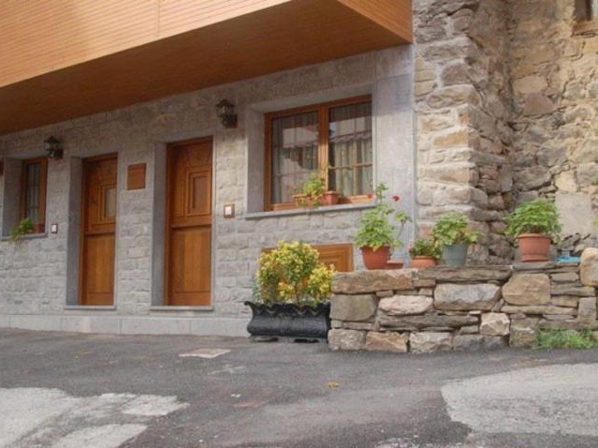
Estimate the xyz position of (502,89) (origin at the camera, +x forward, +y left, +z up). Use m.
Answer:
(8.06, -2.26, 1.50)

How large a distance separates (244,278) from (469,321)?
3435 mm

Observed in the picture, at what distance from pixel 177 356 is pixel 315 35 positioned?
11.5 feet

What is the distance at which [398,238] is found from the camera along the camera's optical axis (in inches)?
297

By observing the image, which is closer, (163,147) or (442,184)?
(442,184)

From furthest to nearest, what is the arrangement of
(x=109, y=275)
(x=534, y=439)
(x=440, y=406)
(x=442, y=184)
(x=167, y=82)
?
(x=109, y=275), (x=167, y=82), (x=442, y=184), (x=440, y=406), (x=534, y=439)

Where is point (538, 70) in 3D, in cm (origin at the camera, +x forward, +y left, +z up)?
(806, -266, 170)

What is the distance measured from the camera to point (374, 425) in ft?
12.1

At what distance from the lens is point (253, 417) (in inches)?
162

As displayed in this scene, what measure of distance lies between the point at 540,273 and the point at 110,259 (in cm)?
676

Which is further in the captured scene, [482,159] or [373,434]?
[482,159]

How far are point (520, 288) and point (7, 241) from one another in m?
8.55

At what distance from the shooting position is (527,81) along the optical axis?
812cm

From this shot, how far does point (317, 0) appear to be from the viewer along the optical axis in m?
6.59

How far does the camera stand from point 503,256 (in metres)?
7.88

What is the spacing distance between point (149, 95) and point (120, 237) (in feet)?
6.61

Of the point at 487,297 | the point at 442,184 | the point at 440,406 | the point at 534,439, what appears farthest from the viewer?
the point at 442,184

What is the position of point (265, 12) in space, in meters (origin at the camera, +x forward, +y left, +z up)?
(6.82, 0.32, 1.99)

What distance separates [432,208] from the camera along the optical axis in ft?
24.4

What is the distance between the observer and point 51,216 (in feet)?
36.2

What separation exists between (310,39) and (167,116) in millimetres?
2870

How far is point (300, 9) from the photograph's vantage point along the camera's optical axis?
22.3 ft

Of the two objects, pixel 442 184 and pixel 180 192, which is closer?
pixel 442 184
